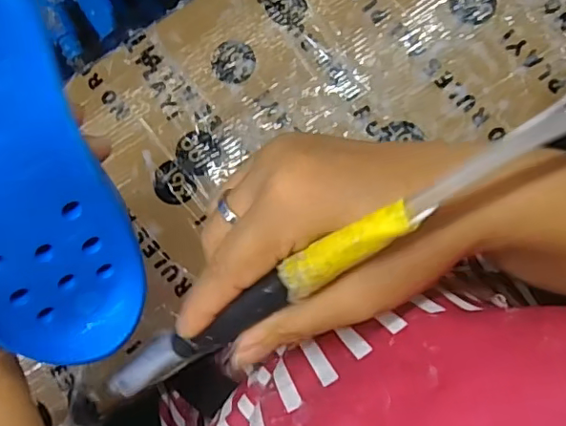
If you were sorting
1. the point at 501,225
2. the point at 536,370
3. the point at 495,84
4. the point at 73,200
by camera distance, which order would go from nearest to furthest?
the point at 536,370 → the point at 501,225 → the point at 73,200 → the point at 495,84

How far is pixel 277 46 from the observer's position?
0.402 meters

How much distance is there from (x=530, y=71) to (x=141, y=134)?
0.291 metres

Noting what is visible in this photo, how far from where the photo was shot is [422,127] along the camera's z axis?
0.400 metres

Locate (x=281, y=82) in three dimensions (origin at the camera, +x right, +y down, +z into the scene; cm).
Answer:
(-0.2, -10.0, 40.2)

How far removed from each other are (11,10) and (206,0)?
25.1 cm

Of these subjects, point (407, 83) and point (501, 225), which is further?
point (407, 83)

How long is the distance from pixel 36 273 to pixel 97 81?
0.695ft

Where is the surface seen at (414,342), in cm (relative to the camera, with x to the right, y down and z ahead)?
(4.7, 4.6, 20.5)

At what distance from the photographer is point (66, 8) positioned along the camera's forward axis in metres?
0.442

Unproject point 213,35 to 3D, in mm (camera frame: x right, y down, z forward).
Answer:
(-54, -137, 400)

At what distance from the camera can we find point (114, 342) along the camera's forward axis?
0.268 meters

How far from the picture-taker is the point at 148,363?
0.244 metres

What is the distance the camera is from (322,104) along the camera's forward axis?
40.2cm

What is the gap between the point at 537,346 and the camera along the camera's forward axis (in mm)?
183

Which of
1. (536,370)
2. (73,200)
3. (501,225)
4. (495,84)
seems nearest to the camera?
(536,370)

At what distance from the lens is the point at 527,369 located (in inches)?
6.98

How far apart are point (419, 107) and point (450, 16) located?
72mm

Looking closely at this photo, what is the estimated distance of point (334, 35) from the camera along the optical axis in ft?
1.318

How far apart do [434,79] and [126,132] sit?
0.235 meters

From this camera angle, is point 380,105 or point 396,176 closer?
point 396,176

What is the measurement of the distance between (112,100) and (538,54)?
319 millimetres

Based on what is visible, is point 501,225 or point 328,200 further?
point 501,225
